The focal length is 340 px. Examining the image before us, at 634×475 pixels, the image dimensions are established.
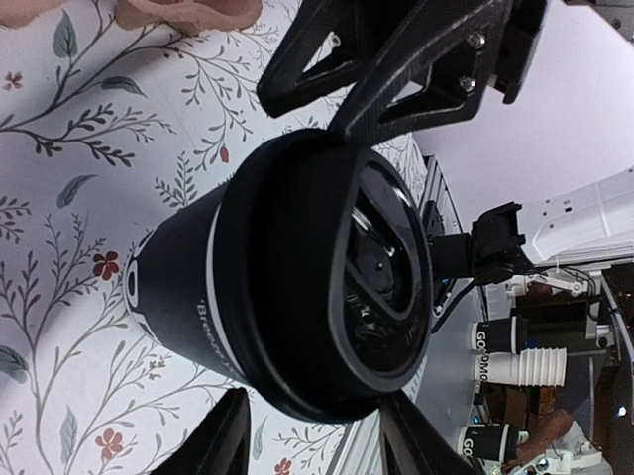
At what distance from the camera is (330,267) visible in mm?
70

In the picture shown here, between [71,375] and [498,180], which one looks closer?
[71,375]

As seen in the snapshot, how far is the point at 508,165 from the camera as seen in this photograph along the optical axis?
53.8 centimetres

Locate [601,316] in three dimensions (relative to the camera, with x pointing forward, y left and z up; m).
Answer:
(0.570, -0.667, -0.194)

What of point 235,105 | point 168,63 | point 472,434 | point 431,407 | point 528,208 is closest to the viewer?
point 168,63

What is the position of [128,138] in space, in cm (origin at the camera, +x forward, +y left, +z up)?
(15.4, 9.7, 5.0)

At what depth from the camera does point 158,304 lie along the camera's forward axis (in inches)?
4.28

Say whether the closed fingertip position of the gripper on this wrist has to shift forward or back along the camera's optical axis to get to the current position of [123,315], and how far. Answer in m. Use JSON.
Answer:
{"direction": "forward", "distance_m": 0.048}

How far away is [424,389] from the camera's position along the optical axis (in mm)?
413

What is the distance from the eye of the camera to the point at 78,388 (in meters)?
0.116

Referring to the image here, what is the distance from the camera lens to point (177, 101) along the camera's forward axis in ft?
0.591

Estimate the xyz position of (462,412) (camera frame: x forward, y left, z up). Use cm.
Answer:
(57.6, -30.0, -36.5)

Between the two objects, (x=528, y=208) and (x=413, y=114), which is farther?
(x=528, y=208)

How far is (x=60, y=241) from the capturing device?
0.399 feet

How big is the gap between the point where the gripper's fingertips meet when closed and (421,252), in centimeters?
6.4

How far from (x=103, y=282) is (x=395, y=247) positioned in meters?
0.130

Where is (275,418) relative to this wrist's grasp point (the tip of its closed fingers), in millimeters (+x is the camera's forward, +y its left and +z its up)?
(114, 27, -76)

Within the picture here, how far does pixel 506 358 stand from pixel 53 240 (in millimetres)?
800

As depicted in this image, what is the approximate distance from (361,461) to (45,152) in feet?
1.147

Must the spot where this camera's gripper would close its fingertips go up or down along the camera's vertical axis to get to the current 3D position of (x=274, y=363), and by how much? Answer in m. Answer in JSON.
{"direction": "up", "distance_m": 0.021}

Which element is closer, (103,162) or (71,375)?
(71,375)

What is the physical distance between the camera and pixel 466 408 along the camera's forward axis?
600mm

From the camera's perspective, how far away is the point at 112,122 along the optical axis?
0.147m

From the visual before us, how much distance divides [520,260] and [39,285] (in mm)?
429

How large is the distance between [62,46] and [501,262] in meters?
0.444

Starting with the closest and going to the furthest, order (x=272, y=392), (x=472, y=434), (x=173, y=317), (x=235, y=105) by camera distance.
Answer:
(x=272, y=392) → (x=173, y=317) → (x=235, y=105) → (x=472, y=434)

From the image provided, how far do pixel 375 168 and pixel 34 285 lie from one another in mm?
145
